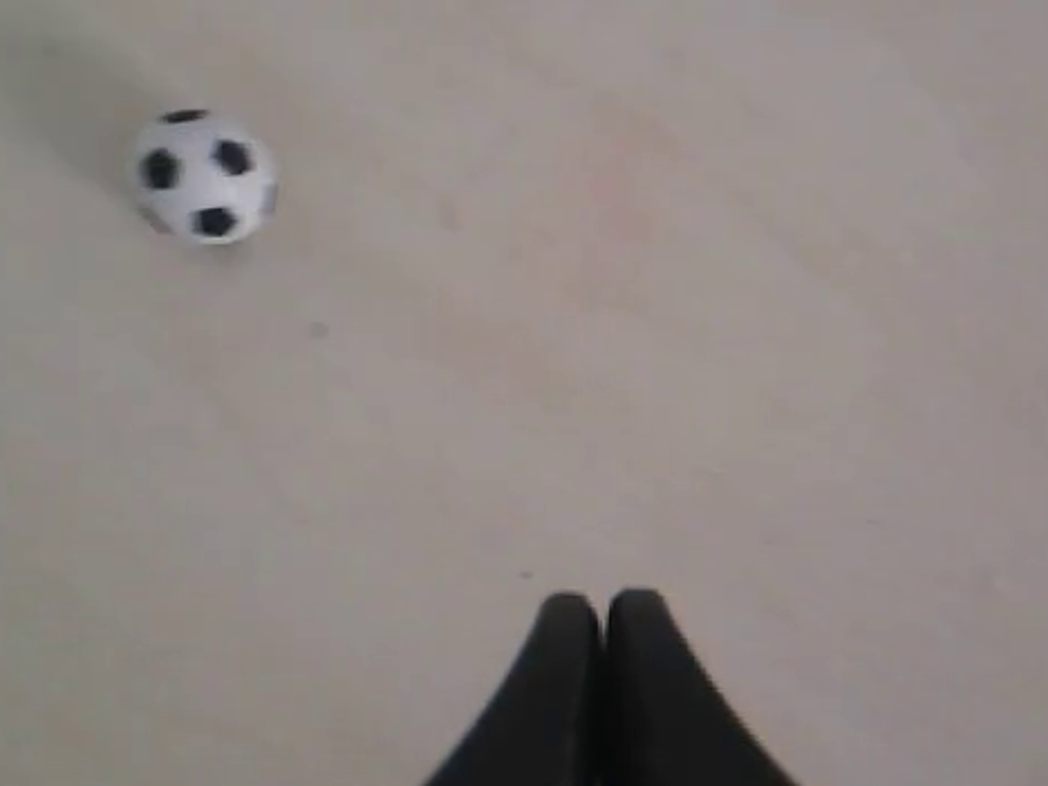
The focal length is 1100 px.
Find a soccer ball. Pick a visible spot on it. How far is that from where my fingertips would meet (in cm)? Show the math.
Where the fingertips would meet: at (607, 671), depth ≈ 12.0 cm
Soccer ball: at (204, 175), depth ≈ 28.0 cm
Ahead = object depth − fingertip depth = 28.0 − 12.0 = 16.0 cm
Right of the fingertips ≈ -10.2 cm
Down from the fingertips ≈ -8.3 cm
Straight-line distance = √(ahead² + right² + down²) = √(16.0² + (-10.2)² + (-8.3)²) = 20.7 cm
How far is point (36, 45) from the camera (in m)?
0.32
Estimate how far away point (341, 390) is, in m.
0.31
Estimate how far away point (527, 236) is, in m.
0.33
